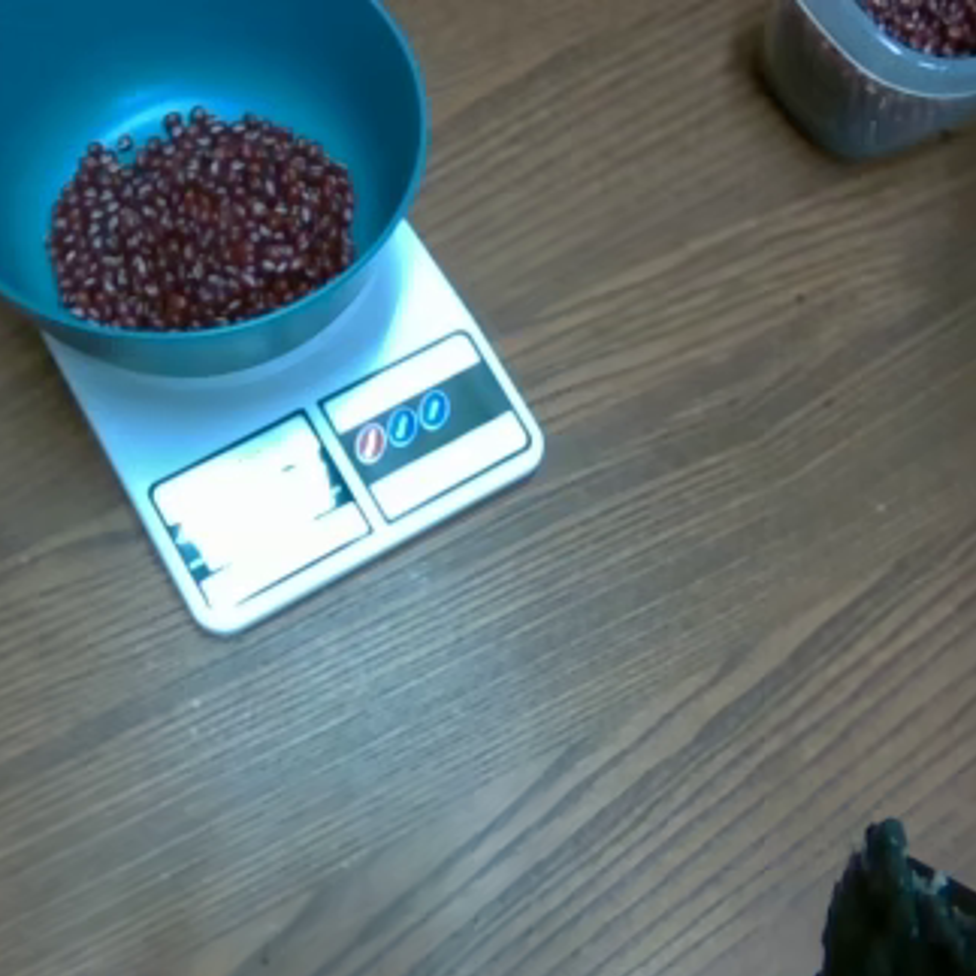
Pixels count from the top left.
1. What left-right shift would put the TCP in line with the scale located at (x=294, y=463) (cm)? Just the number. Use signs: + is right.
-3.3
2. The blue bowl located at (x=58, y=74) on the left side of the tool? Write 1 for yes and 0 for no.
1
3. Please tell me the depth of the scale located at (x=294, y=463) as seen from the camera. [cm] Just the number.
37.4
4. Up or down, in the image from the gripper's camera, to point the fingers at the blue bowl located at (x=58, y=74)?
up
